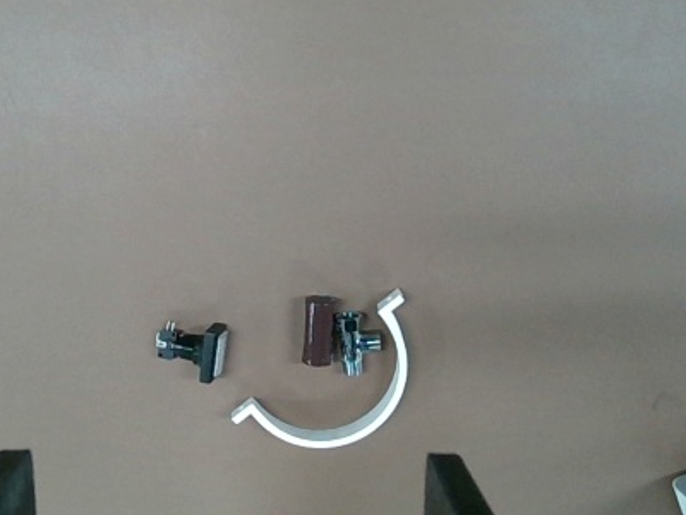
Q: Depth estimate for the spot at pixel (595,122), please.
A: 61.4 centimeters
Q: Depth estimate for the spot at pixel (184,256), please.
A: 61.6 centimeters
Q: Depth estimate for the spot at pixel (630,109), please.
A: 61.4 centimeters
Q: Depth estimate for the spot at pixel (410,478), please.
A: 67.0 centimeters
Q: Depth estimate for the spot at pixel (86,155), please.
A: 59.3 centimeters
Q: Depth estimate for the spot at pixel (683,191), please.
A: 63.1 centimeters
